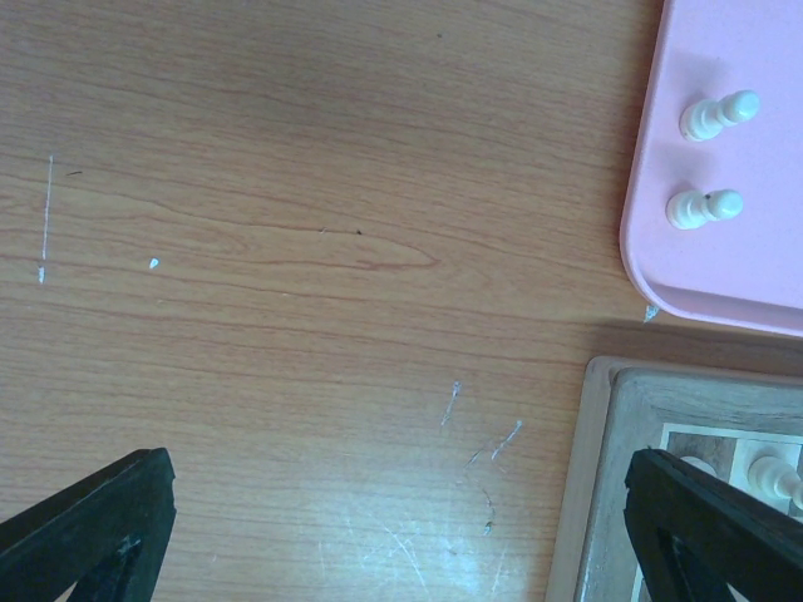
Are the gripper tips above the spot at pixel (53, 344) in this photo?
No.

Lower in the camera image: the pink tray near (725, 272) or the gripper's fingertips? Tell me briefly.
In the camera image, the gripper's fingertips appear lower than the pink tray near (725, 272).

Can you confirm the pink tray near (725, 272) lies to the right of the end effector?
yes

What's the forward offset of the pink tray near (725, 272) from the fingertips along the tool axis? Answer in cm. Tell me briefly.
12.6 cm or so.

